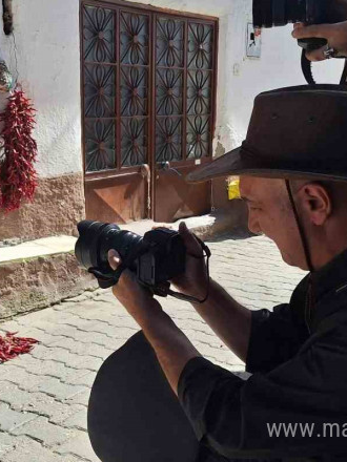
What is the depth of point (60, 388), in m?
3.30
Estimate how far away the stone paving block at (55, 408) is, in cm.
308.4
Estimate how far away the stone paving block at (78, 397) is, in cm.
319.1
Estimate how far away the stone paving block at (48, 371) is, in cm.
357.4
